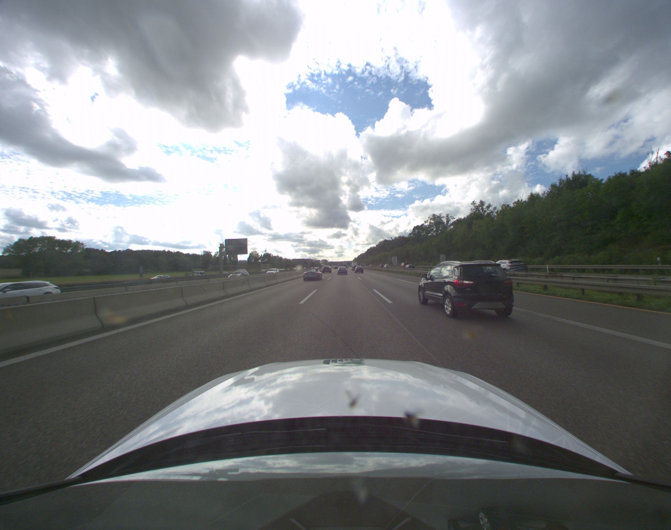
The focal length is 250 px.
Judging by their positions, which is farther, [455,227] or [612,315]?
[455,227]

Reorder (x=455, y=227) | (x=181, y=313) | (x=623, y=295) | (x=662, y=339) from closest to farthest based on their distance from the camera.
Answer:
(x=662, y=339) → (x=181, y=313) → (x=623, y=295) → (x=455, y=227)

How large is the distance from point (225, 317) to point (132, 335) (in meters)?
2.27

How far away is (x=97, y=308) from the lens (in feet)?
21.9

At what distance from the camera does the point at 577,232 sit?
28264mm

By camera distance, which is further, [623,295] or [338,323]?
[623,295]

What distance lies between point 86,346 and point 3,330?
1405 millimetres

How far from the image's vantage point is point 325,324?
658 centimetres

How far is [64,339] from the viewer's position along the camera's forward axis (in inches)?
217

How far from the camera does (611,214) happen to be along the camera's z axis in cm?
2766

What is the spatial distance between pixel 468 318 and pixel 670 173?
32093 mm

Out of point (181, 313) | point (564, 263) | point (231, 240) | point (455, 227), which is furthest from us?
point (455, 227)

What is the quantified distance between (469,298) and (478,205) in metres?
71.8

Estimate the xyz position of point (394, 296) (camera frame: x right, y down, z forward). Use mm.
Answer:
(2624, 1587, 12053)

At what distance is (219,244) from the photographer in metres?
54.8

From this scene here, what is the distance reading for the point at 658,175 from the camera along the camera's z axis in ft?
72.9

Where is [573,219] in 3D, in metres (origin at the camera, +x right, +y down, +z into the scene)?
(28.09, -5.23, 30.26)

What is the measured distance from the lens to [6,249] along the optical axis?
7907 centimetres

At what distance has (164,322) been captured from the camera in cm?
716

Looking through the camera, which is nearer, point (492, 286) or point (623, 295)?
point (492, 286)

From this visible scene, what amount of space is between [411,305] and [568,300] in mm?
6567

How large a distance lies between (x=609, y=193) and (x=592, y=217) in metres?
2.94

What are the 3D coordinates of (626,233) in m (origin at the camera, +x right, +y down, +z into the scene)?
(26.33, -2.77, 23.11)
